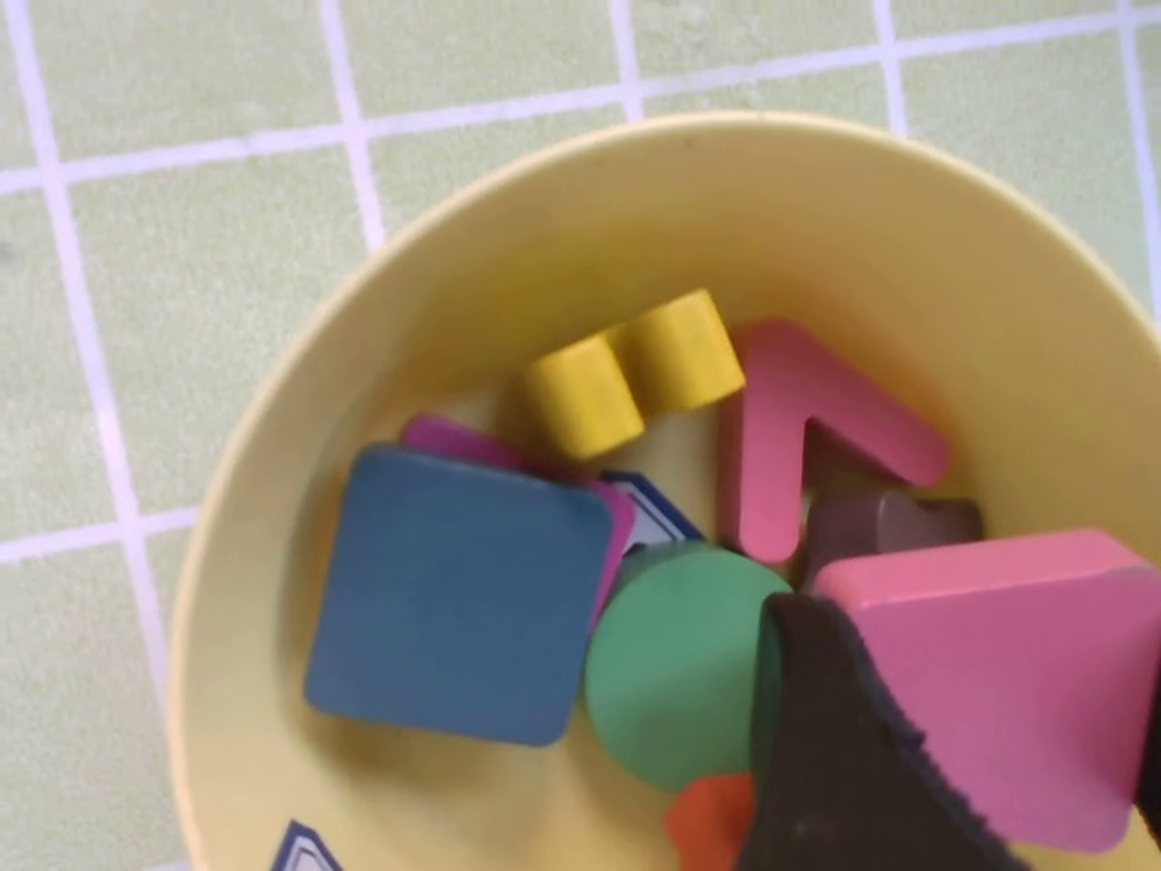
[request] In this photo, which edge of the blue square faces toward the pink angle: right or left?
A: left
B: right
[reply] B
[request] If objects were handed over in order from the top of the image to the bottom, which of the green disc or the yellow block seen at (x=637, y=372) would be handed over first?
A: the green disc
B: the yellow block
[reply] B
[request] If the arm was aimed at the yellow block seen at (x=637, y=372) but stopped at the blue square, on which side of its target did it miss, left or right?
A: left
B: right
[reply] A
[request] Should someone behind the camera, looking the same way, grab the pink angle with their left or right hand to avoid reaching across their body?
A: right
B: left
[reply] A
